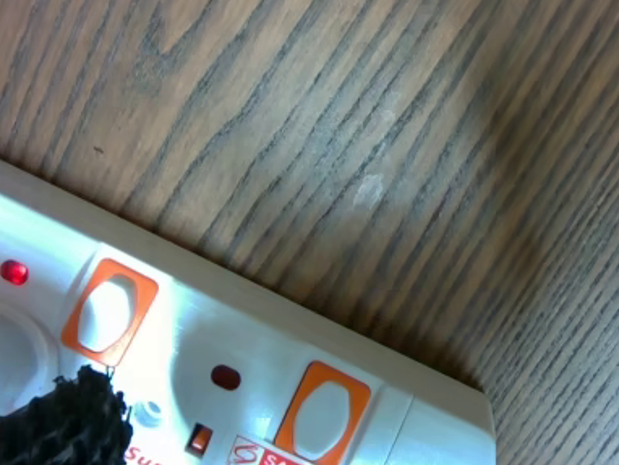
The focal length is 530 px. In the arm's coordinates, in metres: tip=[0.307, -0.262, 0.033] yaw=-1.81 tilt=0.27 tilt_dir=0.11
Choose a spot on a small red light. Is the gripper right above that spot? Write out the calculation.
Small red light: pixel (15, 269)
Going straight down, the gripper lands at: (403, 321)
Gap right in the image ~ -0.086 m
Gap up in the image ~ 0.017 m
Image right, in the arm's axes = (cos(yaw), sin(yaw)) = (cos(-1.81), sin(-1.81)) = (-0.237, -0.972)
Image up, in the arm's axes = (-sin(yaw), cos(yaw)) = (0.972, -0.237)
Move = gap right * image right + gap up * image up = -0.086 * (-0.237, -0.972) + 0.017 * (0.972, -0.237) = (0.037, 0.080) m
Goal = tip + move = (0.307, -0.262) + (0.037, 0.080) = (0.344, -0.182) m
Length of the move = sqrt(0.037**2 + 0.080**2) = 0.088 m
Lined up (within 0.02 m)? 0.088 >= 0.02, so no
